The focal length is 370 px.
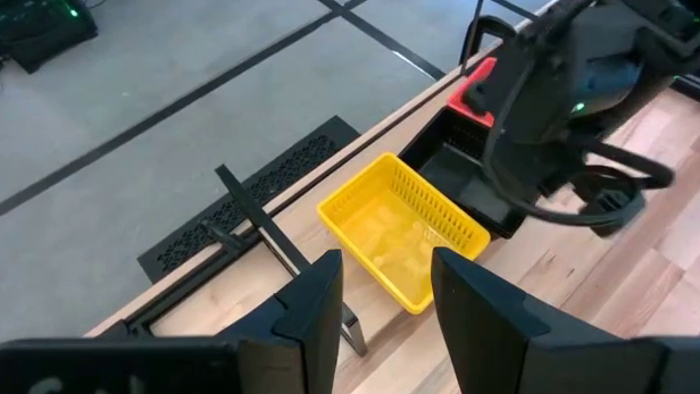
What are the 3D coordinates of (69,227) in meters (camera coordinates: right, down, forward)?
(-1.185, 0.130, 1.547)

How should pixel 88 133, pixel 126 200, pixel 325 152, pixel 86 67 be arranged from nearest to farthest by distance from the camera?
pixel 325 152, pixel 126 200, pixel 88 133, pixel 86 67

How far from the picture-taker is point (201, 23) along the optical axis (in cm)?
222.6

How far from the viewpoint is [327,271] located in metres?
0.088

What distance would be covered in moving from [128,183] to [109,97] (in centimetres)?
62.2

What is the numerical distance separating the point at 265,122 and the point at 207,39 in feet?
2.597

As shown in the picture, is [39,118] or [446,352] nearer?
[446,352]

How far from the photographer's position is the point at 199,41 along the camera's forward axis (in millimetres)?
2137

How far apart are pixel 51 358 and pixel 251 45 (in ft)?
7.499

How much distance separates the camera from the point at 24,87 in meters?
2.020

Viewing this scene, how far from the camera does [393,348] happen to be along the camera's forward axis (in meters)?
0.435

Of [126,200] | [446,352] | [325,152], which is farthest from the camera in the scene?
[126,200]

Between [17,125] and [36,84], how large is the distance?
0.300m

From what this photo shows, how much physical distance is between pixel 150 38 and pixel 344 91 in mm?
1275

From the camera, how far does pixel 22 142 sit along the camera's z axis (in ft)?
5.954

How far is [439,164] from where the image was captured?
505 mm

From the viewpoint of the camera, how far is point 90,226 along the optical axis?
1.543 m

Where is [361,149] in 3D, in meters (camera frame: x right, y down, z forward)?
(0.018, -0.073, 0.570)

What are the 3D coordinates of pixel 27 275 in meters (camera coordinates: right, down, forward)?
(-1.274, 0.311, 1.444)

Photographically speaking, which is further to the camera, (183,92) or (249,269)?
(183,92)

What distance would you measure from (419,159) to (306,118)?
1.356m

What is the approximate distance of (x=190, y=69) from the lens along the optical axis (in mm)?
2012

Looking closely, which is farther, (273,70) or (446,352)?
(273,70)
